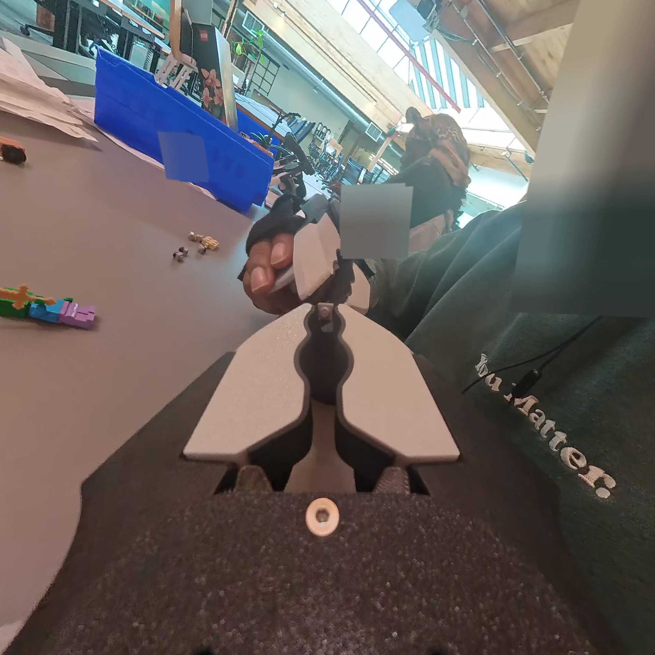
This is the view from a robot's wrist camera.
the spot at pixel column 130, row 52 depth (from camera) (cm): 340.7
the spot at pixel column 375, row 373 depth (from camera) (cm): 8.6
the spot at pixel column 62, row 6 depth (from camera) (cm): 241.5
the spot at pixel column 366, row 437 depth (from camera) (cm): 6.7
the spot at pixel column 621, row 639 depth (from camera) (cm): 12.3
